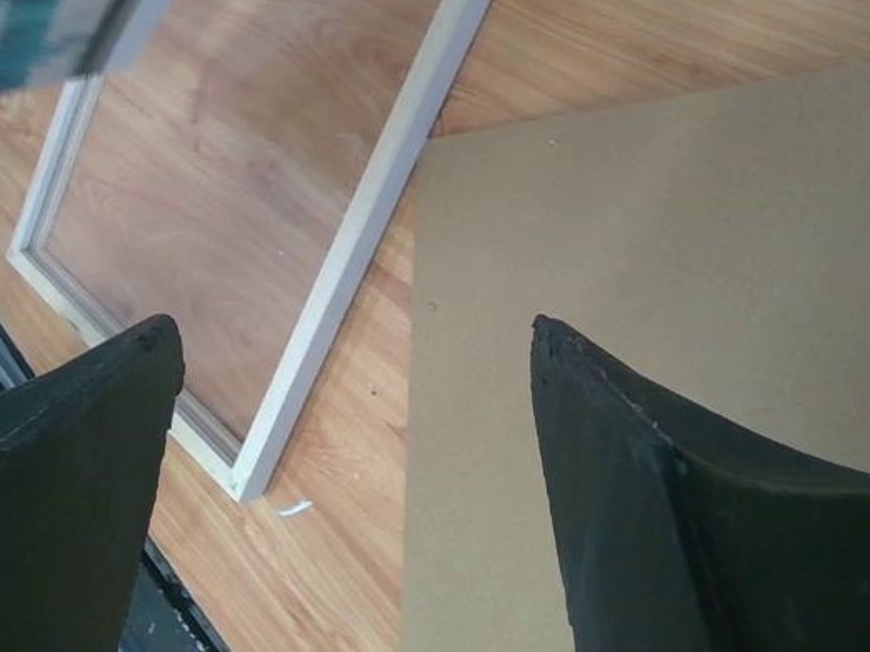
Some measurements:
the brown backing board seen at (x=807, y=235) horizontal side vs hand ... right
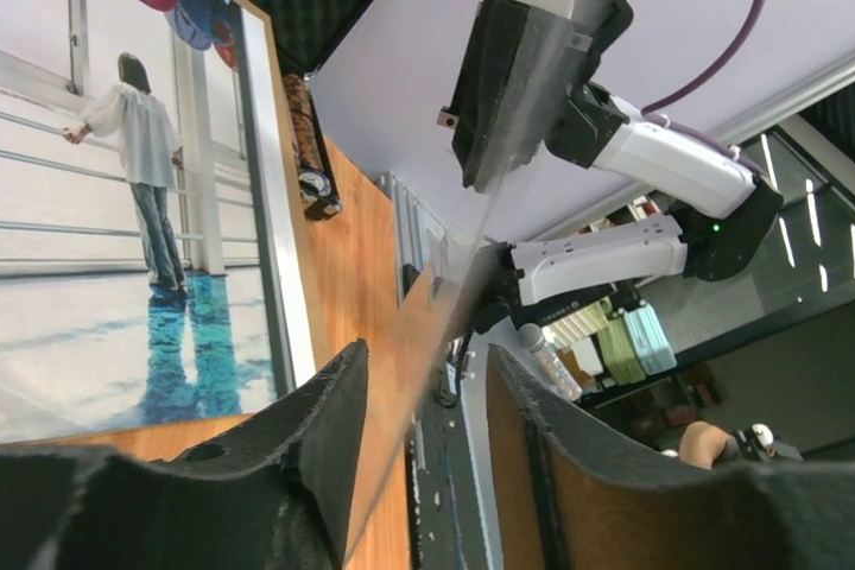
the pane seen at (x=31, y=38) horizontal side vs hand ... left
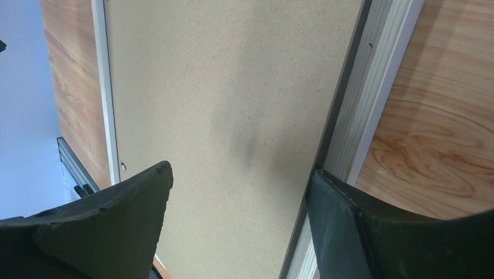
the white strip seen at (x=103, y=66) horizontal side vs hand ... left
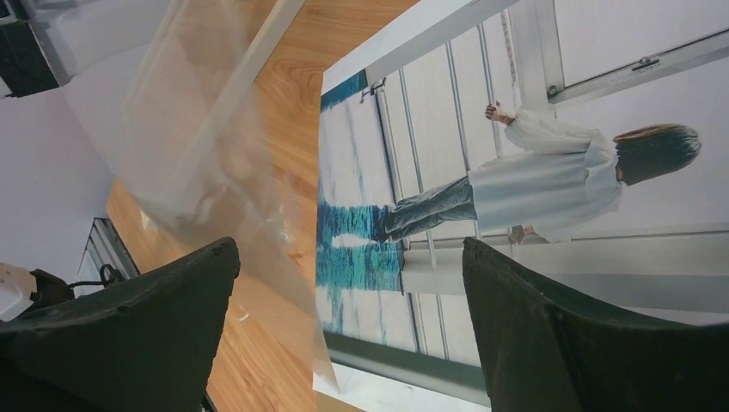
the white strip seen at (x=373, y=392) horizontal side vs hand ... right
